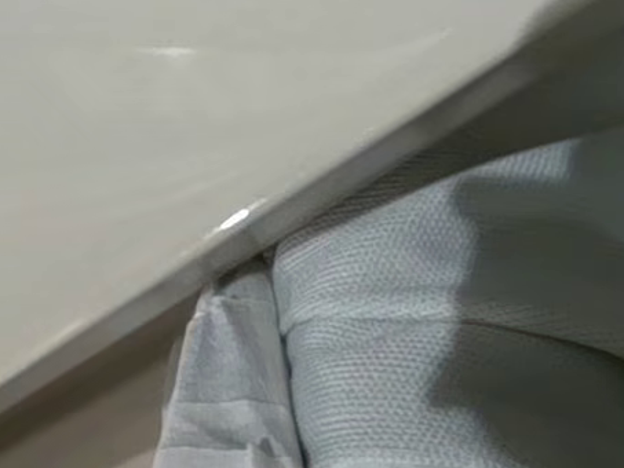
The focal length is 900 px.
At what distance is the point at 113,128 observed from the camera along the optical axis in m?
0.172

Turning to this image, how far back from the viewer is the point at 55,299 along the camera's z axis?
7.16 inches

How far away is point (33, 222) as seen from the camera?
184 millimetres

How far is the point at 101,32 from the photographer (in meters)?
0.171

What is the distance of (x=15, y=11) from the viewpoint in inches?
7.16

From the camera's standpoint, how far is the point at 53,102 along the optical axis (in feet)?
0.587

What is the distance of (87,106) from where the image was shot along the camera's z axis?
175mm

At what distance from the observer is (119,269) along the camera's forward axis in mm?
172

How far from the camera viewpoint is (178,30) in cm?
16.3
